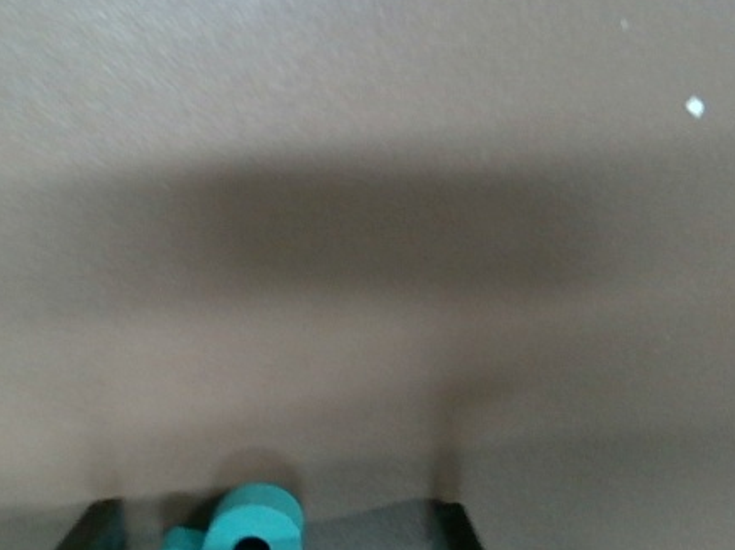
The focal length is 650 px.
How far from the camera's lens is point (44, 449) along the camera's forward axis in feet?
0.460

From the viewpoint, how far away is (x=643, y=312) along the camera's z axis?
0.483 feet

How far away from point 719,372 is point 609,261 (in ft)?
0.127

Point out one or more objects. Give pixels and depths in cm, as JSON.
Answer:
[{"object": "teal round-bowled letter", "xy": [232, 549], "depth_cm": 14.9}]

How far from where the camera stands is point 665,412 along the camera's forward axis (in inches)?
6.07

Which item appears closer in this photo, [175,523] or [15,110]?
[15,110]

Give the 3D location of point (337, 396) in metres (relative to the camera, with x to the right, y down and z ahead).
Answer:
(-0.007, 0.027, 0.144)

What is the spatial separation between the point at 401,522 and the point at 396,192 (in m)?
0.078

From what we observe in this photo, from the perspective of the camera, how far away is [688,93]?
0.136 meters

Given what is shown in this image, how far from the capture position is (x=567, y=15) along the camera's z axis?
130mm

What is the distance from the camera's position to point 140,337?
13.6 cm

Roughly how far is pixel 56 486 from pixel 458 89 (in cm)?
12.3

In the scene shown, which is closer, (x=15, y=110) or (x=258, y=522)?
(x=15, y=110)

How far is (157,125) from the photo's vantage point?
0.413 ft

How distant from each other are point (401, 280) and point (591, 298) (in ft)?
0.138

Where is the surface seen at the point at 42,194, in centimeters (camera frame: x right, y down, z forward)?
(-6.6, -1.6, 12.7)

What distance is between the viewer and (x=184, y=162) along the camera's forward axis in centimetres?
12.8
